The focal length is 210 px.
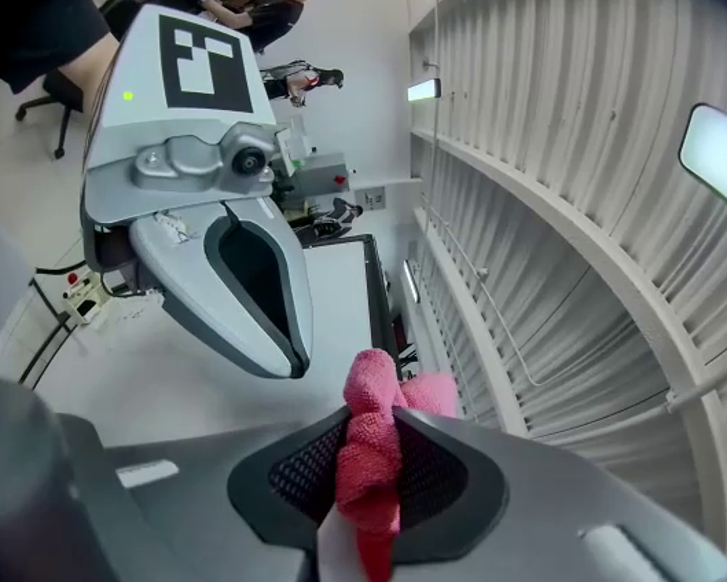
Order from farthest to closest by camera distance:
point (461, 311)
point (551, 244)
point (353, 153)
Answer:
point (353, 153) → point (461, 311) → point (551, 244)

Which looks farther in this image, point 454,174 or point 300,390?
point 454,174

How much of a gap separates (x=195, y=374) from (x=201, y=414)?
60 mm

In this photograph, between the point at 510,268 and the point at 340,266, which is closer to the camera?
the point at 340,266

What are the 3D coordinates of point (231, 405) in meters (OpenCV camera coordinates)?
(-0.131, 0.108, 0.167)

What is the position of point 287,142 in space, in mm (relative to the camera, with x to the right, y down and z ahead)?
(-947, -1849, 2244)

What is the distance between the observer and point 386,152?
299.4cm

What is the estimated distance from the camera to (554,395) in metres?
0.974

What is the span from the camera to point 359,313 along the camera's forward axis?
252mm

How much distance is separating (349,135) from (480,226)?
2.372 m

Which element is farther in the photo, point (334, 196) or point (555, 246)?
point (334, 196)

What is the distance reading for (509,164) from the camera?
4.168 feet

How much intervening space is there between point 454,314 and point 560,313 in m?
1.755

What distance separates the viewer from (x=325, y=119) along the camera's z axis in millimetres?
2586

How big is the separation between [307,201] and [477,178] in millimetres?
2343

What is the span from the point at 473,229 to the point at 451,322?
1415 mm

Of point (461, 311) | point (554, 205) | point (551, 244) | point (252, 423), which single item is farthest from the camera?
point (461, 311)

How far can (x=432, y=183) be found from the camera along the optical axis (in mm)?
2793

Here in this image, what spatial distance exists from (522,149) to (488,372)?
1.844m

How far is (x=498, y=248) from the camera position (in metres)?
1.617

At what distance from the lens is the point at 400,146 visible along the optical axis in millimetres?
2944

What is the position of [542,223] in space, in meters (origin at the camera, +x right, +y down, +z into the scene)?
(1.151, -0.466, 1.062)

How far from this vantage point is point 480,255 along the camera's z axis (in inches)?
76.51
